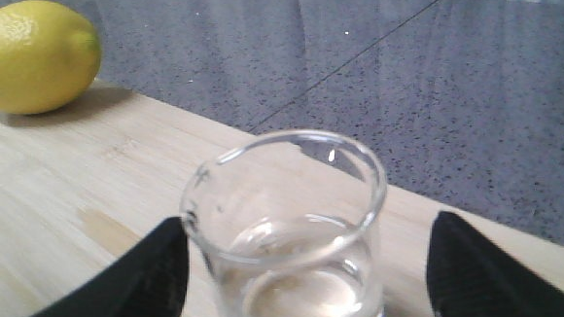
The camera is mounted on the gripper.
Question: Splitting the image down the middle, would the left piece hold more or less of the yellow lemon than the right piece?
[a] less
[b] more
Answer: b

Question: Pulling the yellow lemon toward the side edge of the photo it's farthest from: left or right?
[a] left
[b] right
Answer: b

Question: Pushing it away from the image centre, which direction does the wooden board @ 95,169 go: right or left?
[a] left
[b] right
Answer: a

